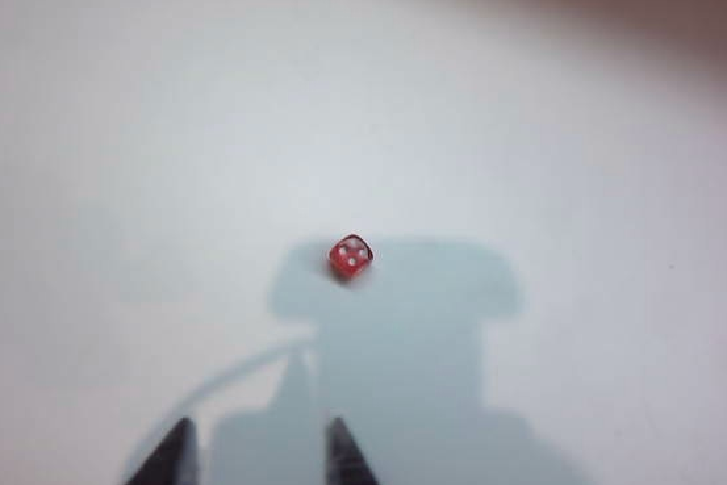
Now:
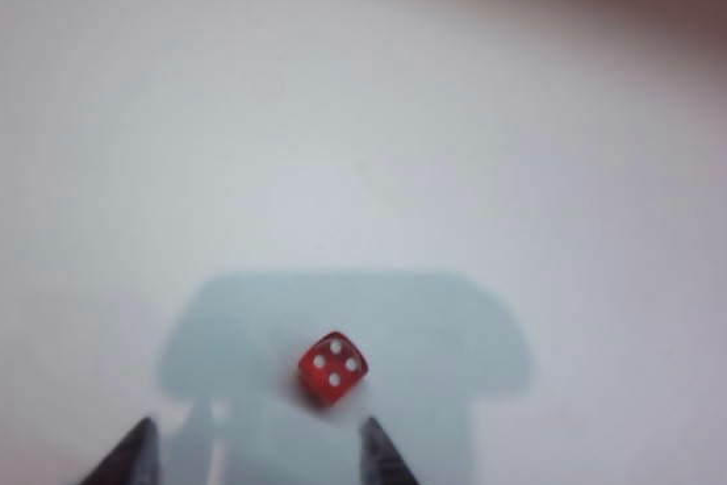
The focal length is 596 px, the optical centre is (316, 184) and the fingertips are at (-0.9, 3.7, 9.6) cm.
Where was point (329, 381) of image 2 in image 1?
[348, 263]
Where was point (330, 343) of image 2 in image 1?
[350, 241]
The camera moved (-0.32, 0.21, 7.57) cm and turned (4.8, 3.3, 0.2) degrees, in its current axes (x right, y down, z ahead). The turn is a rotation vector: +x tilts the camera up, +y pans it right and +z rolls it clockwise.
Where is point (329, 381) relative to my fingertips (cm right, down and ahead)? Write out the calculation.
Match in image 1: (348, 263)
Lens distortion: small
With the camera's turn undone = (348, 263) rotated by (-4.8, -3.3, -0.2) degrees = (314, 314)
Parallax in y = 314 - 381 = -67 px
Pixels from centre = 314 - 184 = 130 px
Depth = (focal length × move down - pixels from centre × move ahead) / parallax = (596 × 0.21 - 130 × 7.57) / (-67) = (125.16 - 984.1) / (-67) = -858.94 / (-67) = 12.8 cm
Right of the camera = (x - centre x) × depth / focal length = (329 - 316) × 12.8 / 596 = 0.3 cm
Down from the camera = (y - centre y) × depth / focal length = (381 - 184) × 12.8 / 596 = 4.2 cm
From the fingertips = (right, down, depth) - fingertips = (0.3, 4.2, 12.8) - (-0.9, 3.7, 9.6) = (1.2, 0.5, 3.2) cm
Would the fingertips close on that exact spot? no
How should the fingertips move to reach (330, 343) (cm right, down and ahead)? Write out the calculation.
Match in image 1: (350, 241)
Lens distortion: small
With the camera's turn undone = (350, 241) rotated by (-4.8, -3.3, -0.2) degrees = (316, 292)
Parallax in y = 292 - 343 = -51 px
Pixels from centre = 292 - 184 = 108 px
Depth = (focal length × move down - pixels from centre × move ahead) / parallax = (596 × 0.21 - 108 × 7.57) / (-51) = (125.16 - 817.56) / (-51) = -692.4 / (-51) = 13.6 cm
Right of the camera = (x - centre x) × depth / focal length = (330 - 316) × 13.6 / 596 = 0.3 cm
Down from the camera = (y - centre y) × depth / focal length = (343 - 184) × 13.6 / 596 = 3.6 cm
From the fingertips = (right, down, depth) - fingertips = (0.3, 3.6, 13.6) - (-0.9, 3.7, 9.6) = (1.2, -0.1, 4.0) cm
Would the fingertips close on that exact spot? no
